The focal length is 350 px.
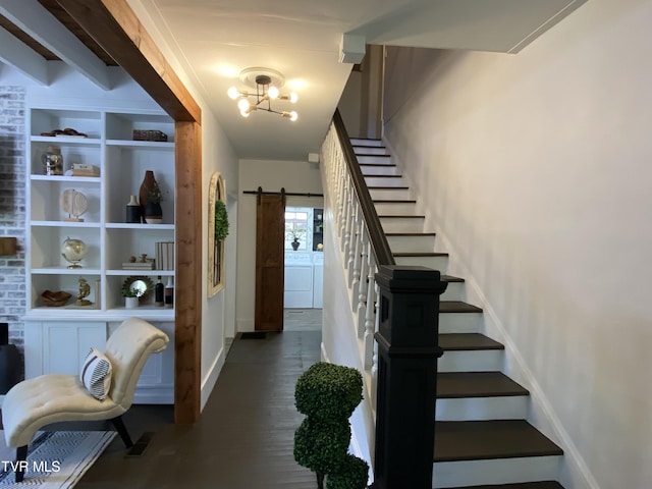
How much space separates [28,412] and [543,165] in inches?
128

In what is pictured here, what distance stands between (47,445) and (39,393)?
452 millimetres

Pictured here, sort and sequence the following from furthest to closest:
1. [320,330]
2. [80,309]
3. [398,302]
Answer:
[320,330] > [80,309] > [398,302]

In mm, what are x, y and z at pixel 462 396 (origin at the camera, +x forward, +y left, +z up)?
(1980, -761, -852)

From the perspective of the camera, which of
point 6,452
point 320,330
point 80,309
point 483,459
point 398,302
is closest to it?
point 398,302

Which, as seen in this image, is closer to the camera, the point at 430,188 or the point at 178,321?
the point at 178,321

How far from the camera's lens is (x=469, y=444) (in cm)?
182

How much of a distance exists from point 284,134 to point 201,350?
7.48 ft

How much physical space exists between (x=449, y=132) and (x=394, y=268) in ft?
6.45

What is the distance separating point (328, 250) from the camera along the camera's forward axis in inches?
146

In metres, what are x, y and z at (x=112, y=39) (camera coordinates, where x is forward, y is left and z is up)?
(1.53, 0.92, 0.88)

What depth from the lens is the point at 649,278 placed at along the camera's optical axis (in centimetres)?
138

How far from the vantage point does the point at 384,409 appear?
1560mm

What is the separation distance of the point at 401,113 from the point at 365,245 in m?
2.57

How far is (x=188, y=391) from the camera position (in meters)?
2.69

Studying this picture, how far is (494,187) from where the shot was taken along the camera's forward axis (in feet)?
7.86

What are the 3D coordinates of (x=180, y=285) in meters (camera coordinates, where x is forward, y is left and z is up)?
(2.60, 1.07, -0.30)

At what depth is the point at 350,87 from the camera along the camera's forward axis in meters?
5.48

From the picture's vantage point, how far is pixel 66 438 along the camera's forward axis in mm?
2492

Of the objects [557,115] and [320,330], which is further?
[320,330]

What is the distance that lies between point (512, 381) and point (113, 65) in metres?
3.69

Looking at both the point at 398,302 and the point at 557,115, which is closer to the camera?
the point at 398,302

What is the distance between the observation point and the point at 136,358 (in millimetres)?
2338
